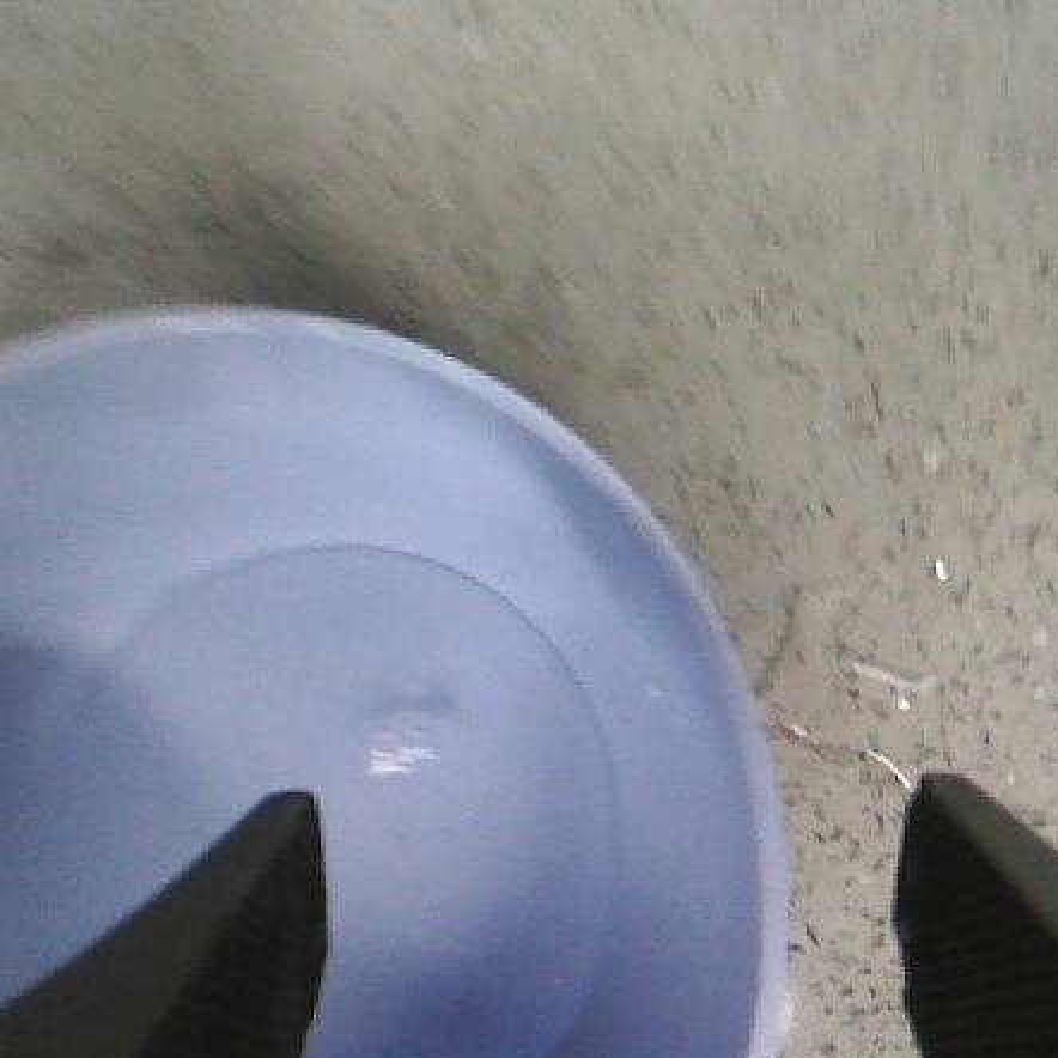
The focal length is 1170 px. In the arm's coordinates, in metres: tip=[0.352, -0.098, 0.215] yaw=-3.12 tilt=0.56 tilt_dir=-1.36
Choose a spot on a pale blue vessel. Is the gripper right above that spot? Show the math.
Pale blue vessel: at (207, 791)
Spot straight below the gripper: (673, 833)
Error right in the picture ≈ -0.084 m
Error up in the picture ≈ 0.009 m
Picture right, in the arm's axes = (cos(yaw), sin(yaw)) = (cos(-3.12), sin(-3.12)) = (-1.000, -0.022)
Picture up, in the arm's axes = (-sin(yaw), cos(yaw)) = (0.022, -1.000)
Move = error right × picture right + error up × picture up = -0.084 × (-1.000, -0.022) + 0.009 × (0.022, -1.000) = (0.084, -0.007) m
Goal = tip + move = (0.352, -0.098) + (0.084, -0.007) = (0.436, -0.105) m
Distance to move = √(0.084² + (-0.007)²) = 0.084 m
Lined up (within 0.02 m)? 0.084 ≥ 0.02, so no
